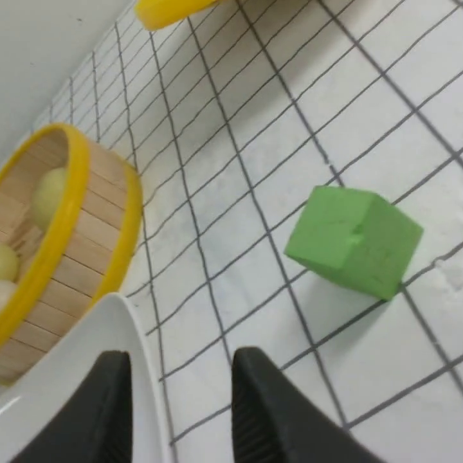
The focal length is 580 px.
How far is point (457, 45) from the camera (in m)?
0.282
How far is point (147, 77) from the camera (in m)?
0.585
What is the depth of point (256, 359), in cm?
10.0
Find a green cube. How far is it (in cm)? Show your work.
Location: (353, 240)
Opposite edges: (302, 214), (408, 262)
Apparent size = √((408 − 302)² + (262 − 214)²) = 116 px
True size ≈ 4.8 cm
Distance = focal length × true size ÷ apparent size = 580 × 4.8 ÷ 116 = 24.0 cm
